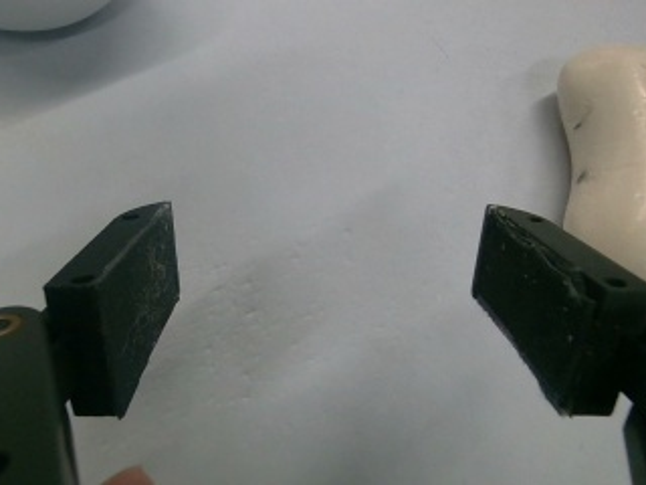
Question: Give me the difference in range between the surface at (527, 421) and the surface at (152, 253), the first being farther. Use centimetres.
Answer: About 4.5 centimetres.

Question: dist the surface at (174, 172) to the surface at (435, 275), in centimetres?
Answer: About 9.2 centimetres.

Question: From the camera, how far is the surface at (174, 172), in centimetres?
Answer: About 14.3 centimetres.

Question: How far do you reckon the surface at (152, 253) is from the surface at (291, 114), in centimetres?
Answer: About 9.0 centimetres.

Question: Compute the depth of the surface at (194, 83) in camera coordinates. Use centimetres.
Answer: About 15.7 centimetres.

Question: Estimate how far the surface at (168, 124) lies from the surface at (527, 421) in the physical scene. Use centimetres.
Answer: About 14.9 centimetres.

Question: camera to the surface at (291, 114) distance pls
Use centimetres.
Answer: About 15.9 centimetres.

